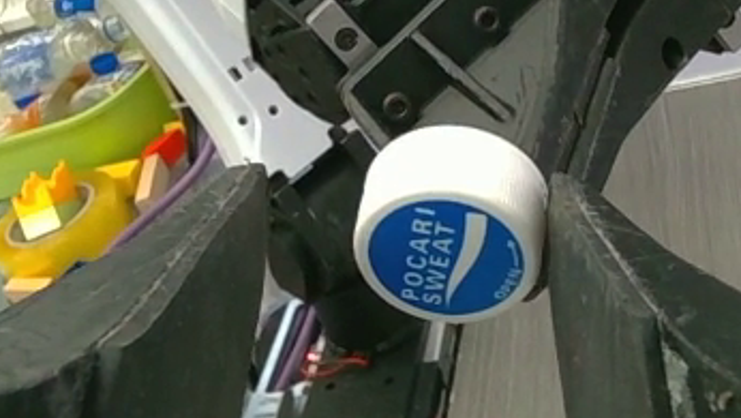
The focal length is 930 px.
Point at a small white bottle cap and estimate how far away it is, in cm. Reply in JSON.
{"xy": [450, 236], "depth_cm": 14.0}
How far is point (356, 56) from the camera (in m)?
0.231
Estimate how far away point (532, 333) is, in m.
0.578
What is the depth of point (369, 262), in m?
0.146
